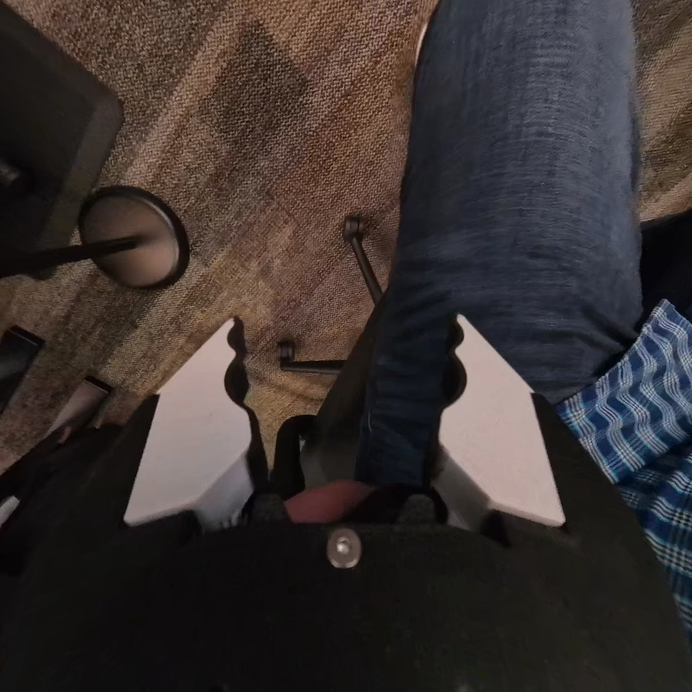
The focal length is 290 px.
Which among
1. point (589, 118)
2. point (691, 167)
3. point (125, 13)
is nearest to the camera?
point (589, 118)

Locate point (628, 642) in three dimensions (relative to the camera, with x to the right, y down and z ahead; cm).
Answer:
(4.1, 4.3, 4.2)

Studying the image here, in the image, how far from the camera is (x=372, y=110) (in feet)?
2.123

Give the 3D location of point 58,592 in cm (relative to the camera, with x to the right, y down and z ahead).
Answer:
(-4.7, 4.0, 4.7)

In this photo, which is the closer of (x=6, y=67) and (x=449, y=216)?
(x=449, y=216)

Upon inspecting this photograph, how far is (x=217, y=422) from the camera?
0.077 m

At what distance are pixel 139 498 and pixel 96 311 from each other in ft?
3.216

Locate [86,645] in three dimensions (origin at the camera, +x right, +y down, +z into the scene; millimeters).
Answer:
(-35, 41, 40)

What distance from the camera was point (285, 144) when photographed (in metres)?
0.660

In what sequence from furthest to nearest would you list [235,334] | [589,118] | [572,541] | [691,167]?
[691,167] → [589,118] → [235,334] → [572,541]

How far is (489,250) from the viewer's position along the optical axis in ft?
0.489

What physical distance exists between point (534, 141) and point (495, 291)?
0.078 m

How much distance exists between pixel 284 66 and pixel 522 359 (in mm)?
778

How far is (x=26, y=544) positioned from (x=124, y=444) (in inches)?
36.76

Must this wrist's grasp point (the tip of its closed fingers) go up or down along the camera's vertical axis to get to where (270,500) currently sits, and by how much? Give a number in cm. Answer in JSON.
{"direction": "down", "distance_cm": 4.7}

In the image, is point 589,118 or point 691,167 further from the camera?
point 691,167

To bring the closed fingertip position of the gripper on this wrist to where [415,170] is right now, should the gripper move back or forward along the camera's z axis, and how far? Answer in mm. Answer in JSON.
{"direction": "forward", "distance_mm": 40}

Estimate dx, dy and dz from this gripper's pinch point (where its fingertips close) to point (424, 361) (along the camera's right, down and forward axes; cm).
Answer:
(4.3, 2.4, 1.0)

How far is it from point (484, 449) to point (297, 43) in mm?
836

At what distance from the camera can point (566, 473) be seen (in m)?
0.065

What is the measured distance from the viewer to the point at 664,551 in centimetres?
13.2

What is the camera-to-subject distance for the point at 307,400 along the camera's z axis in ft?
3.177

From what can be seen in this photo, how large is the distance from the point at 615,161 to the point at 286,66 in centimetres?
71.6

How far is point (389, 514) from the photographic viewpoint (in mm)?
117

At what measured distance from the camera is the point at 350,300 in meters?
0.830

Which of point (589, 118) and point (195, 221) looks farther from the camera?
point (195, 221)

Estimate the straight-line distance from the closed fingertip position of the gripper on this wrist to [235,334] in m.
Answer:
0.057
